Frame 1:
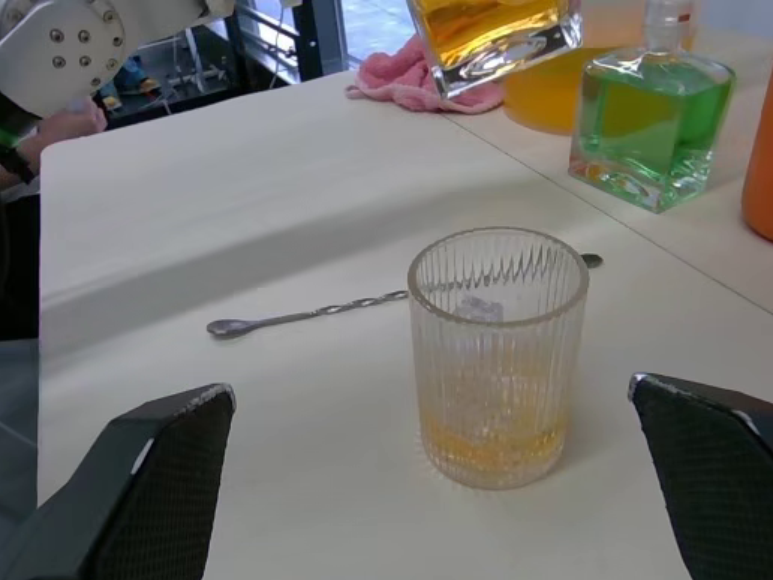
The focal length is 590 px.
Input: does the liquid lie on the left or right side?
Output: right
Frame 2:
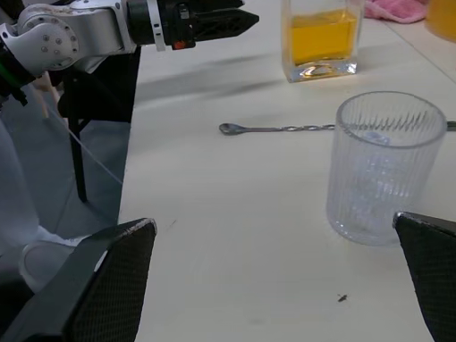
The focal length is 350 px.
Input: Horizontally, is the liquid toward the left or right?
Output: right
